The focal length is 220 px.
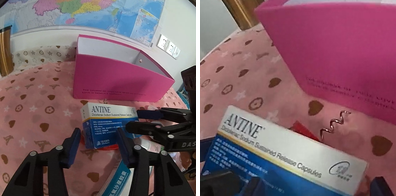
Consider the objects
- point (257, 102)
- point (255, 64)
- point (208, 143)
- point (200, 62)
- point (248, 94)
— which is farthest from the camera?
point (200, 62)

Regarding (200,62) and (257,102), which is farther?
(200,62)

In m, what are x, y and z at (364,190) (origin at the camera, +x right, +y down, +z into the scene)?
(0.046, 0.064, 0.137)

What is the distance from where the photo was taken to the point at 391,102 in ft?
0.474

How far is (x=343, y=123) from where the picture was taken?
0.185 meters

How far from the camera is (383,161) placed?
0.146 m

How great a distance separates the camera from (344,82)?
0.541ft

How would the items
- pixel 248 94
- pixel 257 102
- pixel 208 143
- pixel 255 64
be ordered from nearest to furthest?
pixel 208 143, pixel 257 102, pixel 248 94, pixel 255 64

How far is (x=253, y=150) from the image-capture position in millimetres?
135

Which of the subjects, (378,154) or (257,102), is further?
(257,102)

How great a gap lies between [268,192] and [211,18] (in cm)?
98.0

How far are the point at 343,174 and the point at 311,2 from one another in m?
0.172

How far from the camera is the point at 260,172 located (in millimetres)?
128

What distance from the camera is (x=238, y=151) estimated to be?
13.9cm

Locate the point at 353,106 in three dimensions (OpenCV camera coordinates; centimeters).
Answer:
(4.8, 0.7, 18.5)

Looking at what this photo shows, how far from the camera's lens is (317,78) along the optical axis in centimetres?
18.9

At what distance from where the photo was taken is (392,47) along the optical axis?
10.7 centimetres

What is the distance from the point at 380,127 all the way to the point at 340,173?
0.237 ft

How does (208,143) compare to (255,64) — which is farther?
(255,64)

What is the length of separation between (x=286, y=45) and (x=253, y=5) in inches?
13.30

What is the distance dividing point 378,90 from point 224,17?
854 mm

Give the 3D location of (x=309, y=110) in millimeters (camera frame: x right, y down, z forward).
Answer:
(11, 13, 213)

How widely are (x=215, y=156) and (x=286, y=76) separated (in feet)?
0.490
